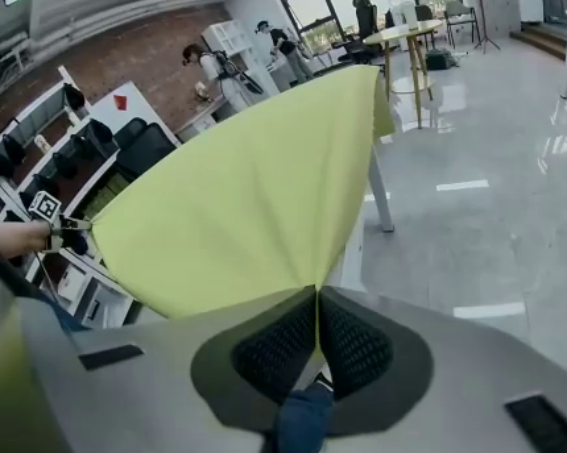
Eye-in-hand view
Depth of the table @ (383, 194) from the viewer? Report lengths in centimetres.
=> about 79.6 centimetres
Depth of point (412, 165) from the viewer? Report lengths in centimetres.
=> about 102.8 centimetres
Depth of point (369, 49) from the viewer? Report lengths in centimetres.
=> about 172.5 centimetres
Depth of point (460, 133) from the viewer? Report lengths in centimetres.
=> about 90.7 centimetres
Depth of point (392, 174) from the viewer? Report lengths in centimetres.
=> about 108.0 centimetres
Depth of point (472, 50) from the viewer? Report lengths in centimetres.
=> about 128.2 centimetres
